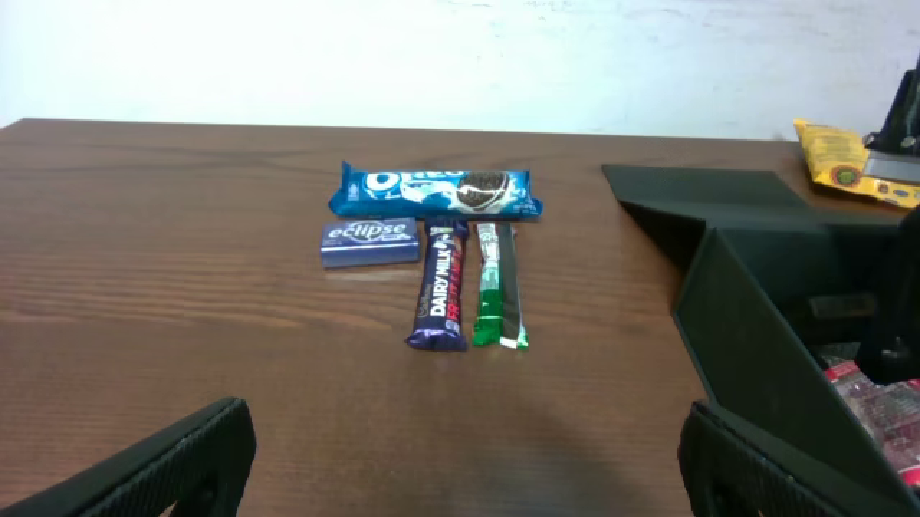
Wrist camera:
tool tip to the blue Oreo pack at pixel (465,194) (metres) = 0.327
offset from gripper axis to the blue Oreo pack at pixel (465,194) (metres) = right: 0.001; down: 0.057
